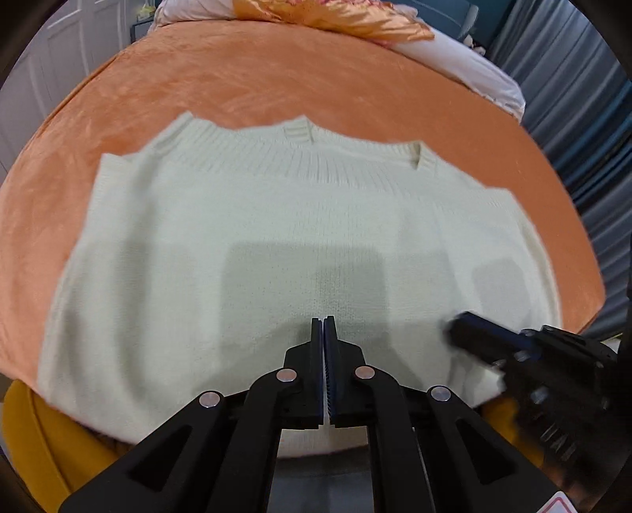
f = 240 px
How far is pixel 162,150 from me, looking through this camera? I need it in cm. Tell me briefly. I'd say 18.0 cm.
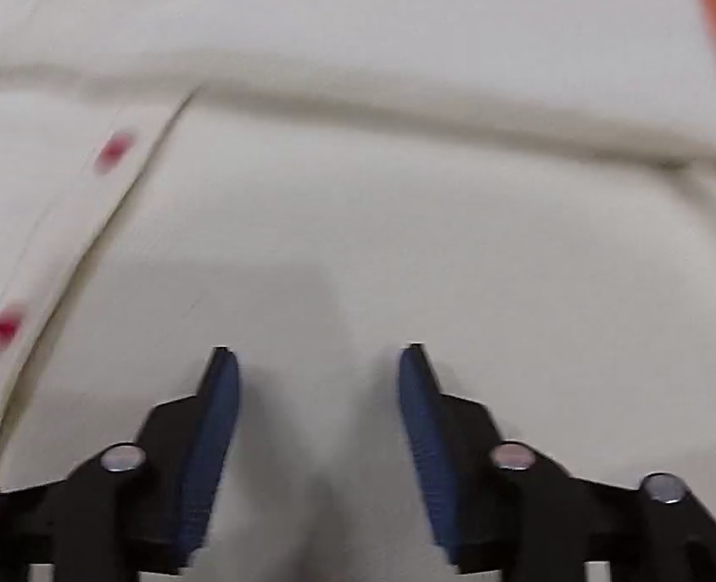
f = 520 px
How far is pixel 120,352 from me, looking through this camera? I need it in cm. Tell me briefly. I'd say 14.4 cm.
